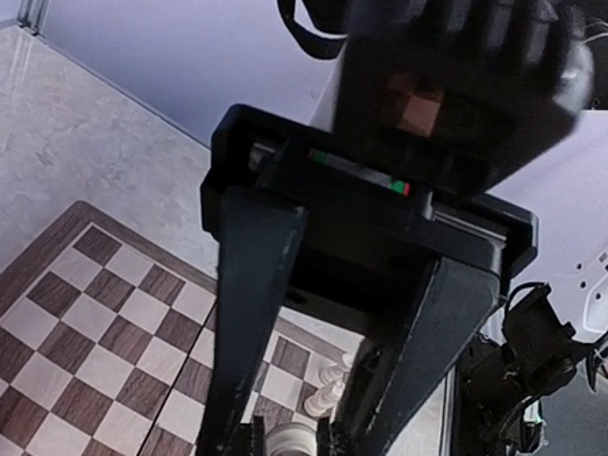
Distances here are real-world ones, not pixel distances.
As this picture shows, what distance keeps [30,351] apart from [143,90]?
0.465 m

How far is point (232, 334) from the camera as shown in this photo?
0.112m

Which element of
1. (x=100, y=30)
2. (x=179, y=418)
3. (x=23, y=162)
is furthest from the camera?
(x=100, y=30)

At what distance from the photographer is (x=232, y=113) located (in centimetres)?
13.4

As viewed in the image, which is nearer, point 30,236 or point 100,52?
point 30,236

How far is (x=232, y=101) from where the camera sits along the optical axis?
0.613 meters

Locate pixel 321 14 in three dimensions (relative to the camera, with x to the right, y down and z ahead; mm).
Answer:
(7, -79, 166)

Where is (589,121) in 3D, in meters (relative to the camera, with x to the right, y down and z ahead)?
(0.359, -0.128, 0.522)

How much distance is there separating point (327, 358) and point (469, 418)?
0.576 ft

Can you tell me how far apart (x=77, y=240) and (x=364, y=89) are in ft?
1.086

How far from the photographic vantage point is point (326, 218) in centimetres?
12.2

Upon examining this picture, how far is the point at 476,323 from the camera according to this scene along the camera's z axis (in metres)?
0.114

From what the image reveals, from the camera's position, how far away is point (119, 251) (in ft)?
1.184

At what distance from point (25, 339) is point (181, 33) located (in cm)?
45.7

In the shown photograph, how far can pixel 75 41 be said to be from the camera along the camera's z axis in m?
0.626

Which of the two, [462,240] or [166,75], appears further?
[166,75]

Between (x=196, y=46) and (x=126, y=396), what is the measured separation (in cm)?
46.4

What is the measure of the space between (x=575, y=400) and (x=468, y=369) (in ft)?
0.761

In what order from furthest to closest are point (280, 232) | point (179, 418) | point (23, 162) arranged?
point (23, 162)
point (179, 418)
point (280, 232)

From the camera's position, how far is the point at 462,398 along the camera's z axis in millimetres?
464

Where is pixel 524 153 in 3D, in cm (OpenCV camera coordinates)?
(3.6, -1.2, 7.2)

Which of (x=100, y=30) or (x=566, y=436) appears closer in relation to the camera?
(x=566, y=436)

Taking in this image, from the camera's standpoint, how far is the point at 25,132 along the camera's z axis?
0.427 metres
